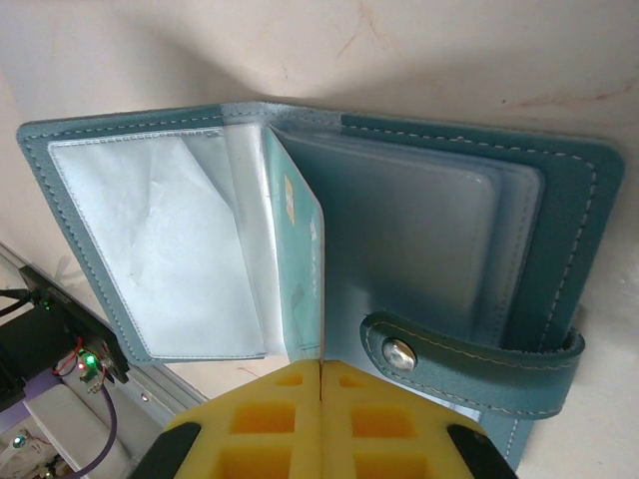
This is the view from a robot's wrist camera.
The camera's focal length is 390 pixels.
The approach-axis offset between the TCP and the teal credit card is 1.7 centimeters.
The left/right gap between the gripper fingers and the teal credit card measures 0.6 centimeters left.
In the gripper's frame, the teal credit card sits relative to its pointing line, up or down, at 3.4 centimeters up.
